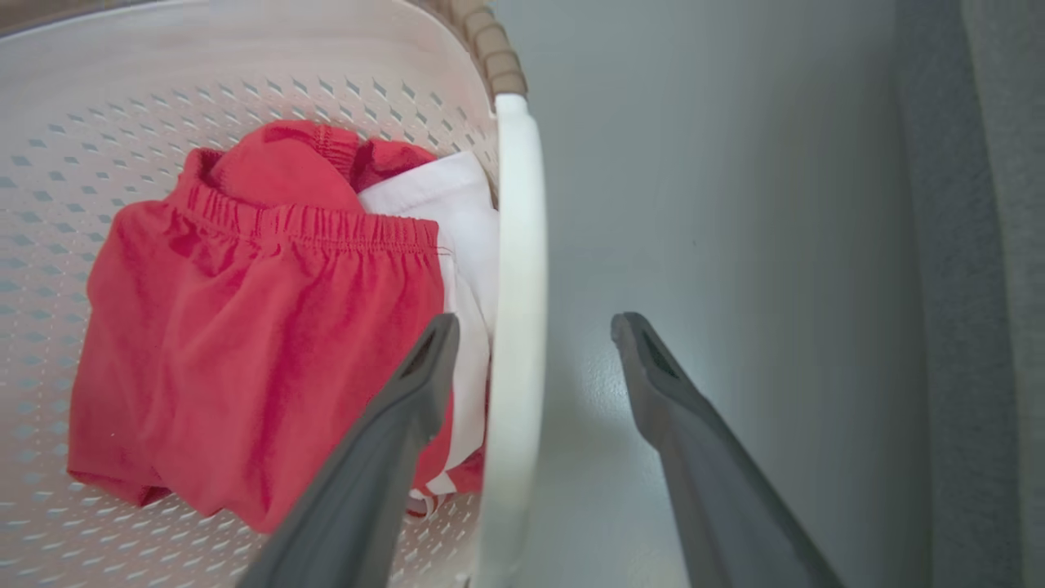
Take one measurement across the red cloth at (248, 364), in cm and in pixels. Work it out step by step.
True span ≈ 16.9 cm
Opposite edges: (216, 510), (304, 122)
Span in pixels = √((304 − 216)² + (510 − 122)²) = 398 px
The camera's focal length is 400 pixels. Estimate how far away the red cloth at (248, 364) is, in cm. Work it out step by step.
Depth = focal length × true span / span in pixels = 400 × 16.9 / 398 = 17.0 cm
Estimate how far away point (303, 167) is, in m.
0.173
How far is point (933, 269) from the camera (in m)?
0.154
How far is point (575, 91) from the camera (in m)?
0.252
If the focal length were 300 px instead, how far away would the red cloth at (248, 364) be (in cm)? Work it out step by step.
Depth = focal length × true span / span in pixels = 300 × 16.9 / 398 = 12.7 cm
